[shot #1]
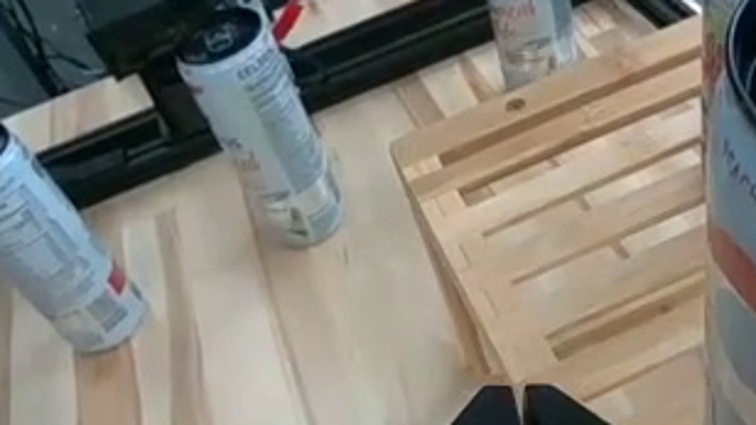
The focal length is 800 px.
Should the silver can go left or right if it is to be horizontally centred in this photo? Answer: Right.
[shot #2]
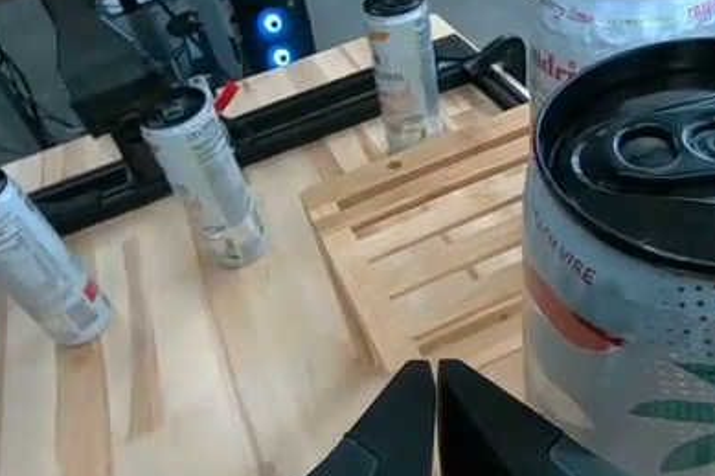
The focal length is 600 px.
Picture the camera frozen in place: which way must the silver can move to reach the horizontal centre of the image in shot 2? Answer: Right.
